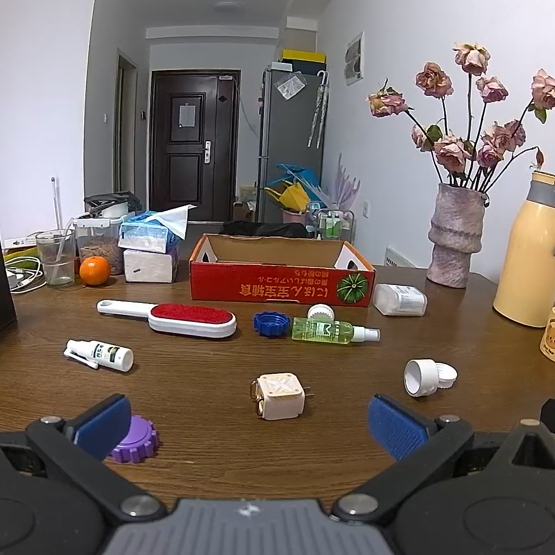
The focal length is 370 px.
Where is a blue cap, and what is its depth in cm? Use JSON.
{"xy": [271, 323], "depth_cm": 53.9}
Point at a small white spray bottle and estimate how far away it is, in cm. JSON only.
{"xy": [102, 355], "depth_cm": 43.0}
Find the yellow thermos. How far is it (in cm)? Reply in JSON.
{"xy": [534, 252], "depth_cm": 57.0}
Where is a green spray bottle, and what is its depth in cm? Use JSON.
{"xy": [332, 331], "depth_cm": 51.7}
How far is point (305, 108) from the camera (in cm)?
292.5
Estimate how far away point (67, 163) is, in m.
2.55
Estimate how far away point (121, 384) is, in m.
0.41
